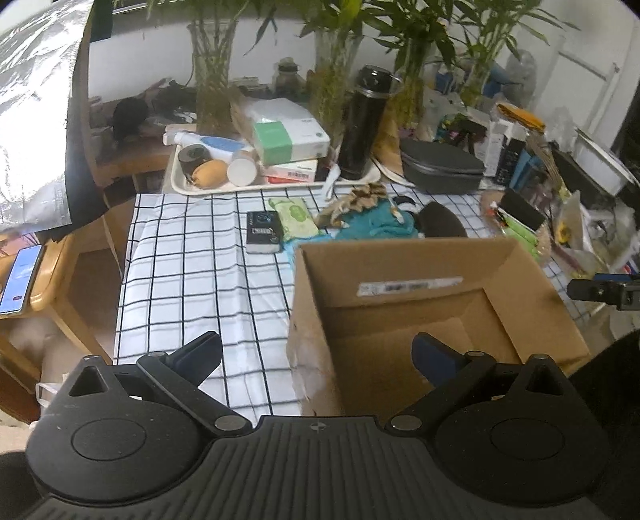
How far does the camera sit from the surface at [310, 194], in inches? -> 21.8 in.
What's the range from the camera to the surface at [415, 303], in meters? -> 0.334 m.
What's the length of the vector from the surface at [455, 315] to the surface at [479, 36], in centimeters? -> 81.9 cm.
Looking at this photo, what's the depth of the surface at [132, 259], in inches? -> 15.5 in.
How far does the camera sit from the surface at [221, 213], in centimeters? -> 48.4 cm.
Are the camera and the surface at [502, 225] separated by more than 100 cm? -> No.
